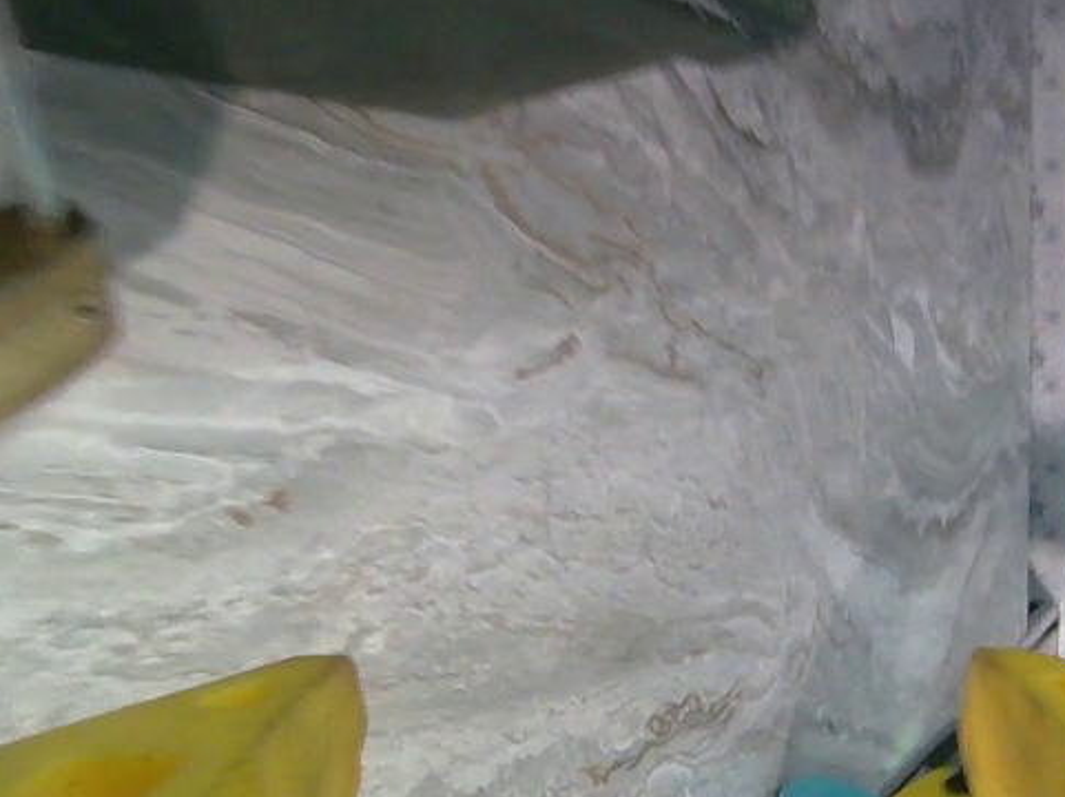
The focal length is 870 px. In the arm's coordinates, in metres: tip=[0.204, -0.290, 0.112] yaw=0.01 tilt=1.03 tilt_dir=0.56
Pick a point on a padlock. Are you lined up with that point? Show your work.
Padlock: pixel (5, 315)
Where the gripper would land if lowered straight down: (201, 583)
Gap right in the picture ≈ -0.037 m
Gap up in the picture ≈ 0.043 m
Picture right, in the arm's axes = (cos(yaw), sin(yaw)) = (cos(0.01), sin(0.01)) = (1.000, 0.010)
Picture up, in the arm's axes = (-sin(yaw), cos(yaw)) = (-0.010, 1.000)
Move = gap right × picture right + gap up × picture up = -0.037 × (1.000, 0.010) + 0.043 × (-0.010, 1.000) = (-0.037, 0.043) m
Goal = tip + move = (0.204, -0.290) + (-0.037, 0.043) = (0.167, -0.247) m
Length of the move = √((-0.037)² + 0.043²) = 0.057 m
Lined up (within 0.02 m)? 0.057 ≥ 0.02, so no
